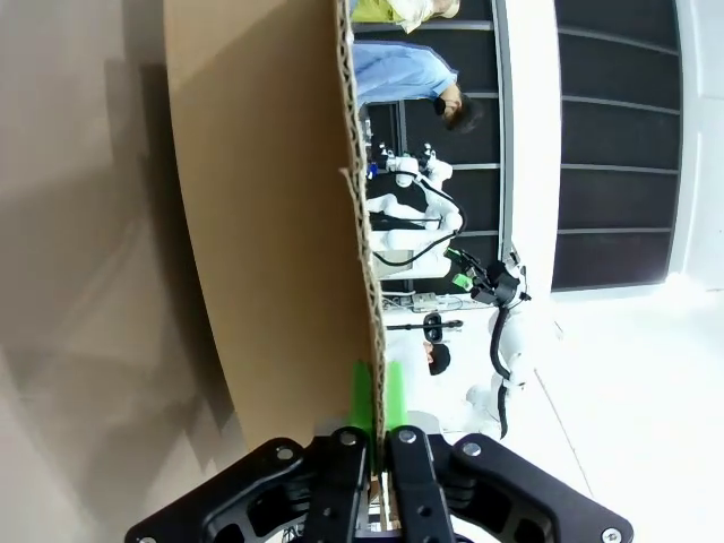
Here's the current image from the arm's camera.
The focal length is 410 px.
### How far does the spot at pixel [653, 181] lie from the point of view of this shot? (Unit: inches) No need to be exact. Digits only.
190

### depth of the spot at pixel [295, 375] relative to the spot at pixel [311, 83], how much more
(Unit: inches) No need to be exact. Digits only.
2

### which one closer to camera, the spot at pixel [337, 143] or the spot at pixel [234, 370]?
spot at pixel [337, 143]

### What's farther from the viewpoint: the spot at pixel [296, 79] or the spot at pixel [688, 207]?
spot at pixel [688, 207]

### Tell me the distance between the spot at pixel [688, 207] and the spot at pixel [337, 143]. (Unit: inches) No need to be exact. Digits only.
271

